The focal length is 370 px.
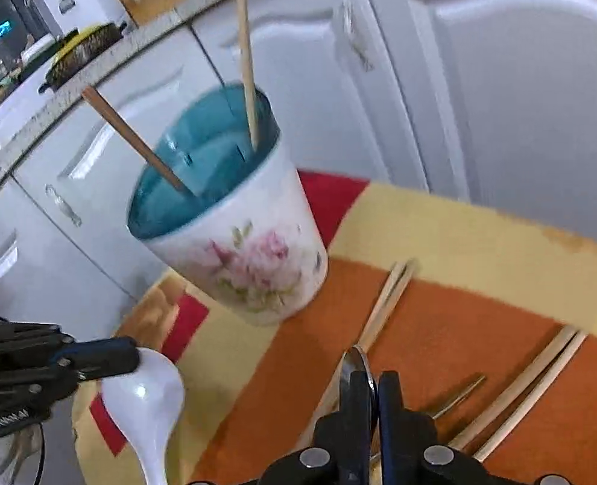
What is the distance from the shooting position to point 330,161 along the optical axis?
774mm

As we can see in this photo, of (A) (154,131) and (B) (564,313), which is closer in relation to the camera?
(B) (564,313)

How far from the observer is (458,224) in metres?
0.257

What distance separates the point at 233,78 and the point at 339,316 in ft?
2.194

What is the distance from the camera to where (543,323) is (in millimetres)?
176

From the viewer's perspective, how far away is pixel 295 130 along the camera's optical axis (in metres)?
0.766

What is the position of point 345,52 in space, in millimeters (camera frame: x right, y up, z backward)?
(59, 290, -511)

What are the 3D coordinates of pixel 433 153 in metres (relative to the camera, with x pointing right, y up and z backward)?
(0.209, 0.146, -0.555)

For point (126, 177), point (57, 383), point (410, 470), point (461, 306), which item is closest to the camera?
point (410, 470)

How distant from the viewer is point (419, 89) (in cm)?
47.7

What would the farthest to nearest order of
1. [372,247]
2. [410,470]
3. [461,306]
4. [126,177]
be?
[126,177] > [372,247] > [461,306] > [410,470]

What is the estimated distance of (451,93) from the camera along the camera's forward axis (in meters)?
0.444

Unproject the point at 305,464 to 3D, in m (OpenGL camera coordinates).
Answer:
(0.000, -0.049, -0.072)

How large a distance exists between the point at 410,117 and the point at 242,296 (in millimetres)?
417

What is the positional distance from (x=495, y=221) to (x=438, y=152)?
1.105ft

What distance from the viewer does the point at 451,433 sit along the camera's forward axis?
0.162 metres

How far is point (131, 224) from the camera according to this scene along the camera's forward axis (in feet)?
0.769

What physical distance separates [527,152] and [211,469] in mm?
502

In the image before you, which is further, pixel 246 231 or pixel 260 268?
pixel 260 268

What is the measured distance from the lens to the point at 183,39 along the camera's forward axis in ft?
2.262

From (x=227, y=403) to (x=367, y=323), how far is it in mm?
115

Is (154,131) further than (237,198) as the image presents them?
Yes

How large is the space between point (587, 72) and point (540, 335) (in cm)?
31.5
